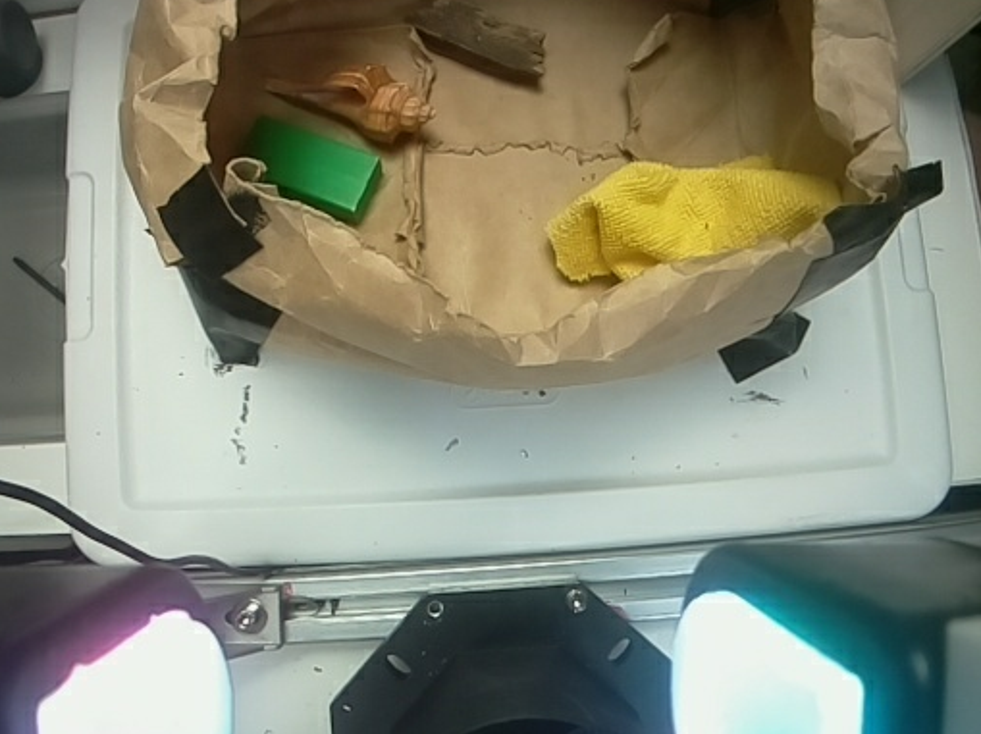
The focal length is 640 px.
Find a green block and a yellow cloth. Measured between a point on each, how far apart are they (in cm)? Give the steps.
Green block: pixel (311, 166), depth ≈ 28.5 cm
Yellow cloth: pixel (683, 212), depth ≈ 25.8 cm
Difference in the image plane ≈ 16.0 cm
Depth difference = 28.5 - 25.8 = 2.7 cm
Total distance = sqrt(difference in the image plane^2 + depth difference^2) = sqrt(16.0^2 + 2.7^2) = 16.2 cm
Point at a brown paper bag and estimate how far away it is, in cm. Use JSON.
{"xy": [477, 341], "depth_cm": 15.9}
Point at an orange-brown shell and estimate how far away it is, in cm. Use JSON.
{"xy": [367, 99], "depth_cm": 27.5}
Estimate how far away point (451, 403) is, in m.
0.290
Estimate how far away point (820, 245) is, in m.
0.168
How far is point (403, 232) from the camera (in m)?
0.289
